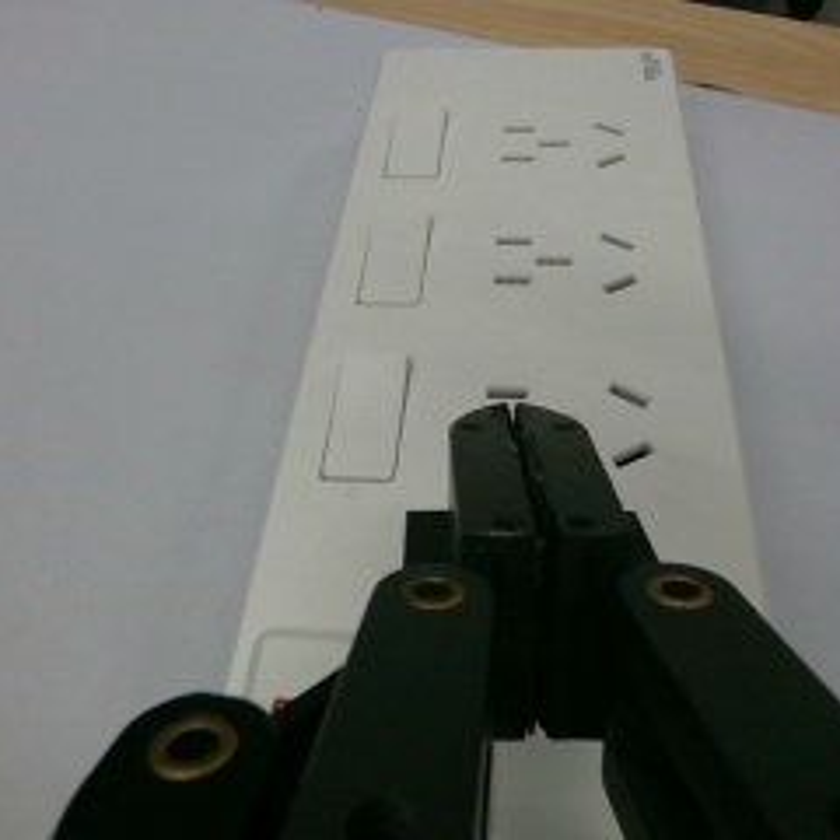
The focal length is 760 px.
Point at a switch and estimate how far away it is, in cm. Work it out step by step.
Pixel: (362, 446)
Endpoints: (334, 412), (399, 422)
Span in pixels = √((399 - 334)² + (422 - 412)²) = 66 px
Real span ≈ 1.3 cm
Distance = focal length · real span / span in pixels = 760 · 1.3 / 66 = 15.0 cm
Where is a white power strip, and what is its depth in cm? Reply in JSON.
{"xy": [516, 288], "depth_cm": 16.4}
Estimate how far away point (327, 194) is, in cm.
22.7
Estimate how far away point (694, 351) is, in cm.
15.1
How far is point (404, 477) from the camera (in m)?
0.14
